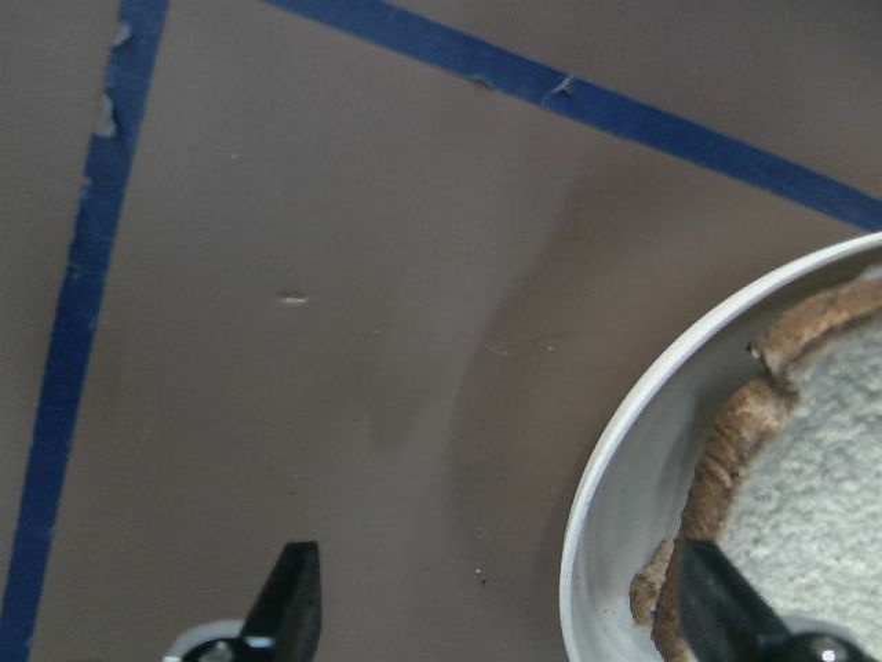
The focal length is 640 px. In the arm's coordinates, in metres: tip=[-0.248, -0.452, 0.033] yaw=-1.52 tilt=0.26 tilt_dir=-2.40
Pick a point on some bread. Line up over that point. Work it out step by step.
Bread: at (786, 493)
Where the gripper would land: (463, 479)
Gap right in the picture: about 0.082 m
Gap up in the picture: about 0.007 m (measured in the arm's xy plane; from this camera angle, the point appears below the landing spot)
Picture right, in the arm's axes = (cos(yaw), sin(yaw)) = (cos(-1.52), sin(-1.52)) = (0.051, -0.999)
Picture up, in the arm's axes = (-sin(yaw), cos(yaw)) = (0.999, 0.051)
Move = gap right * picture right + gap up * picture up = 0.082 * (0.051, -0.999) + 0.007 * (0.999, 0.051) = (0.011, -0.082) m
Goal = tip + move = (-0.248, -0.452) + (0.011, -0.082) = (-0.237, -0.534) m
Distance to move = sqrt(0.011^2 + (-0.082)^2) = 0.083 m
Lined up to begin with (within 0.02 m)? 0.083 >= 0.02, so no
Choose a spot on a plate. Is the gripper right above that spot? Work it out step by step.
Plate: at (629, 502)
Where the gripper would land: (463, 479)
Gap right in the picture: about 0.054 m
Gap up in the picture: about -0.015 m
Picture right, in the arm's axes = (cos(yaw), sin(yaw)) = (cos(-1.52), sin(-1.52)) = (0.051, -0.999)
Picture up, in the arm's axes = (-sin(yaw), cos(yaw)) = (0.999, 0.051)
Move = gap right * picture right + gap up * picture up = 0.054 * (0.051, -0.999) + (-0.015) * (0.999, 0.051) = (-0.012, -0.055) m
Goal = tip + move = (-0.248, -0.452) + (-0.012, -0.055) = (-0.260, -0.507) m
Distance to move = sqrt((-0.012)^2 + (-0.055)^2) = 0.056 m
Lined up (within 0.02 m)? 0.056 >= 0.02, so no
